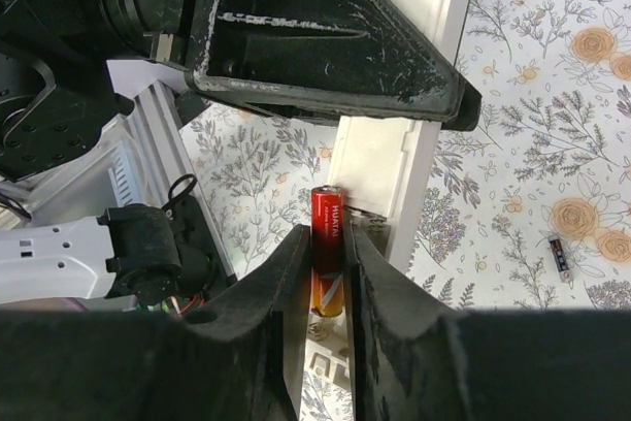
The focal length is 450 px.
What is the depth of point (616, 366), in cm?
3.1
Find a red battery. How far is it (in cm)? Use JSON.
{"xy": [326, 234], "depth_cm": 14.0}
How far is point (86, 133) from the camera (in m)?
0.240
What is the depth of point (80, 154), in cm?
25.1
